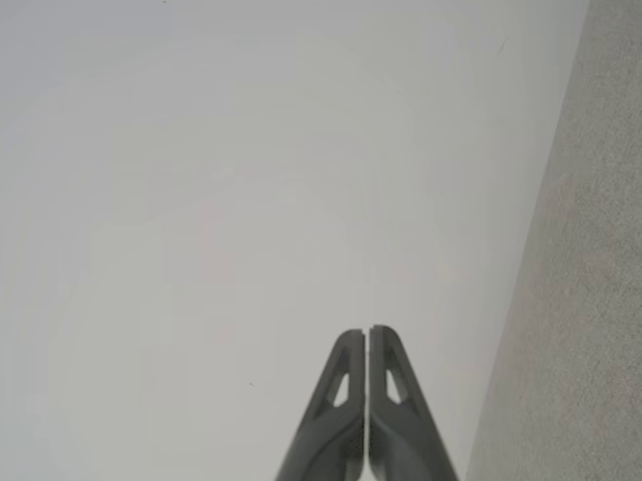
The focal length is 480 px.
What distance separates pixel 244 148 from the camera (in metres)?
0.522

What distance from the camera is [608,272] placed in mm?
244

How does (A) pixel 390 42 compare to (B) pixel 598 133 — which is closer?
(B) pixel 598 133

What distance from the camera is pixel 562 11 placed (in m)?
0.473

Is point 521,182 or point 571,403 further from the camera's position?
point 521,182

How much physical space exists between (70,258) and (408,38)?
1.492ft

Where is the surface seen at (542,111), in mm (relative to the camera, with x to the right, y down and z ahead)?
(244, -143, 515)

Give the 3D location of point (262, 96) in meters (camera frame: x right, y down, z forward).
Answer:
(-0.059, -0.147, 0.501)

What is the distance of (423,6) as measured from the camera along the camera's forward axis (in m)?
0.471

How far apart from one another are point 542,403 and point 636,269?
0.150 meters

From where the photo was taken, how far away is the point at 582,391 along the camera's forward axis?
0.869ft

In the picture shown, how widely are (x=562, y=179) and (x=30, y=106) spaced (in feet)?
1.673

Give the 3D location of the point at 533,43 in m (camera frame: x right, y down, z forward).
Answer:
(0.220, -0.205, 0.485)

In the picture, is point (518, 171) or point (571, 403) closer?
point (571, 403)

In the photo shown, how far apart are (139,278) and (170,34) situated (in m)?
0.278

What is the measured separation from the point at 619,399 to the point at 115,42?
20.34 inches

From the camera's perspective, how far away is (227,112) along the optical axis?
0.509m

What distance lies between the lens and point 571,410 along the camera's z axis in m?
0.277

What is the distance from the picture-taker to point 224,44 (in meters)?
0.485

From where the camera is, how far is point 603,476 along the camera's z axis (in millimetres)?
236

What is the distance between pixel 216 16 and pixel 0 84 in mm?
230
